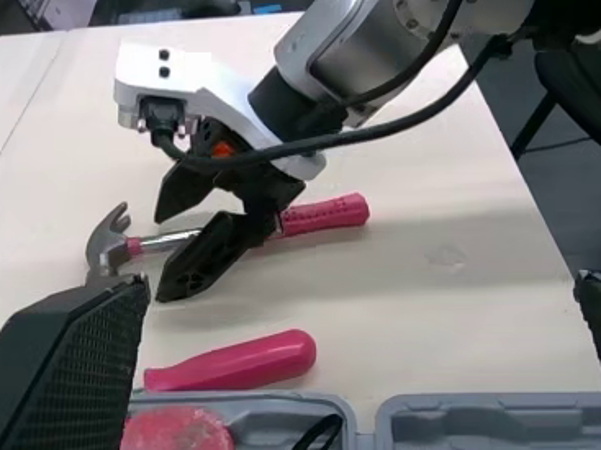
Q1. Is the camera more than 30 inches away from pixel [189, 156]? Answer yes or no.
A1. no

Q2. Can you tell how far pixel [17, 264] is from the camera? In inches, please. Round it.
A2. 16

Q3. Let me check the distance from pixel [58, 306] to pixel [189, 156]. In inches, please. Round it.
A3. 10

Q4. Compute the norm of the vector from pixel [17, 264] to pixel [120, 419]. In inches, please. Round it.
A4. 14

